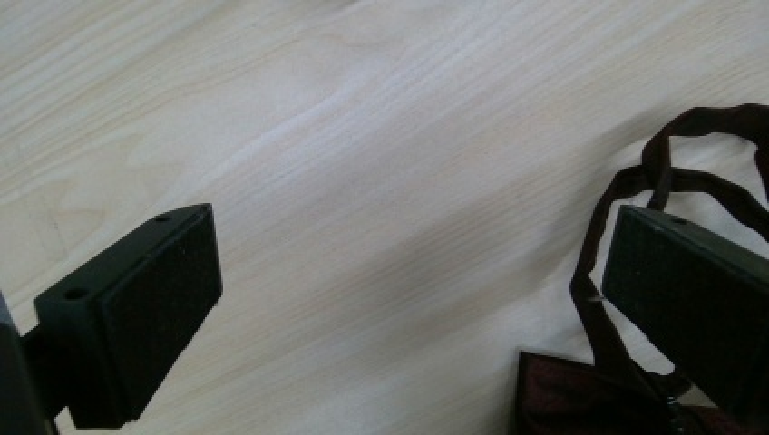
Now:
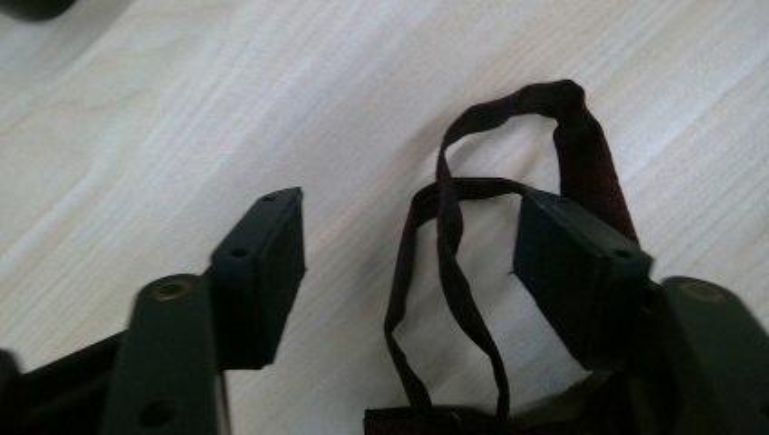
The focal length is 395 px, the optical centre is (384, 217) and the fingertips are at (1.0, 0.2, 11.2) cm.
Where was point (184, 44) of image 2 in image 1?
[441, 11]
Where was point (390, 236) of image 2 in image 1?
[581, 206]
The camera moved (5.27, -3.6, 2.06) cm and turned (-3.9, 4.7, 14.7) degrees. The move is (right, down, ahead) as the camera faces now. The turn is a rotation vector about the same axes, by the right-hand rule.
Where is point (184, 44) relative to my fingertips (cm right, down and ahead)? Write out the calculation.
In image 1: (441, 11)
Lens distortion: small
Corrected for the turn = (441, 11) rotated by (3.9, -4.7, -14.7) degrees = (351, -28)
Parallax in x = 351 - 184 = 167 px
Pixels from centre = 351 - 384 = -33 px
Depth = (focal length * move right - pixels from centre * move ahead) / parallax = (395 * 5.27 - (-33) * 2.06) / 167 = (2081.65 - (-67.98)) / 167 = 2149.63 / 167 = 12.9 cm
Right of the camera = (x - centre x) * depth / focal length = (184 - 384) * 12.9 / 395 = -6.5 cm
Down from the camera = (y - centre y) * depth / focal length = (44 - 217) * 12.9 / 395 = -5.6 cm
Offset = (right, down, depth) - fingertips = (-6.5, -5.6, 12.9) - (1.0, 0.2, 11.2) = (-7.5, -5.8, 1.7) cm
Is that point where the fingertips would close? no
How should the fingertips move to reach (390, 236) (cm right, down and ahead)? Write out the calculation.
In image 1: (581, 206)
Lens distortion: small
Corrected for the turn = (581, 206) rotated by (3.9, -4.7, -14.7) degrees = (532, 136)
Parallax in x = 532 - 390 = 142 px
Pixels from centre = 532 - 384 = 148 px
Depth = (focal length * move right - pixels from centre * move ahead) / parallax = (395 * 5.27 - 148 * 2.06) / 142 = (2081.65 - 304.88) / 142 = 1776.77 / 142 = 12.5 cm
Right of the camera = (x - centre x) * depth / focal length = (390 - 384) * 12.5 / 395 = 0.2 cm
Down from the camera = (y - centre y) * depth / focal length = (236 - 217) * 12.5 / 395 = 0.6 cm
Offset = (right, down, depth) - fingertips = (0.2, 0.6, 12.5) - (1.0, 0.2, 11.2) = (-0.8, 0.4, 1.3) cm
Is that point where the fingertips would close? maybe
